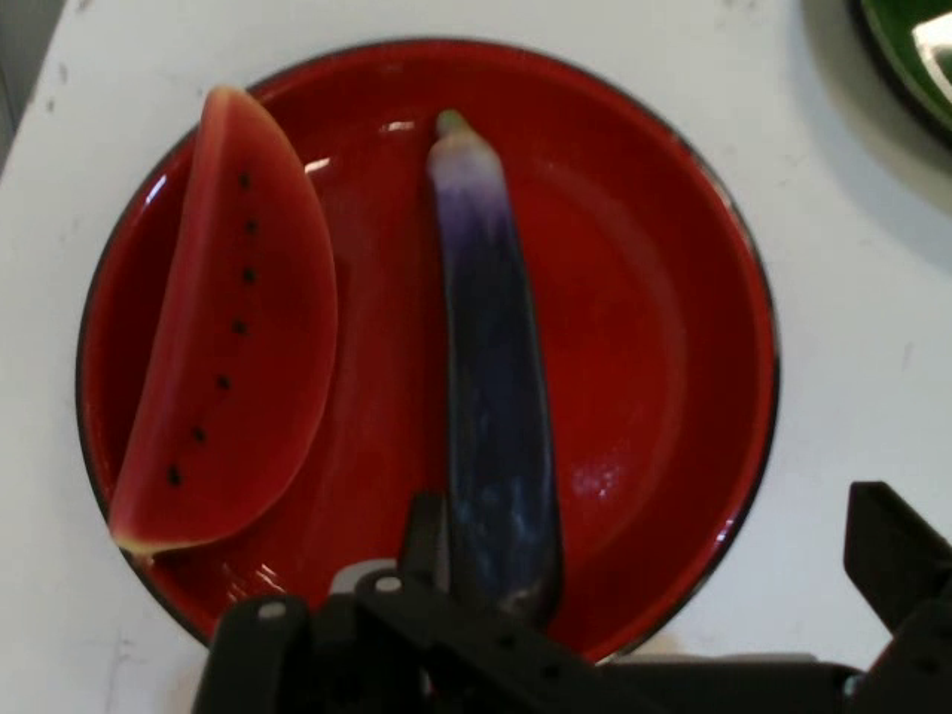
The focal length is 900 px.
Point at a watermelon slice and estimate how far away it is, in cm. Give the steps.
Location: (223, 327)
Edges: (194, 547), (290, 145)
Apparent size = sqrt((290 - 194)^2 + (547 - 145)^2) = 413 px
Actual size: about 14.0 cm
Depth = focal length * actual size / apparent size = 900 * 14.0 / 413 = 30.5 cm
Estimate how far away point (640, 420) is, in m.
0.33
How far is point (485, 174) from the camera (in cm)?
33.1
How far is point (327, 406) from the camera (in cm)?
34.2
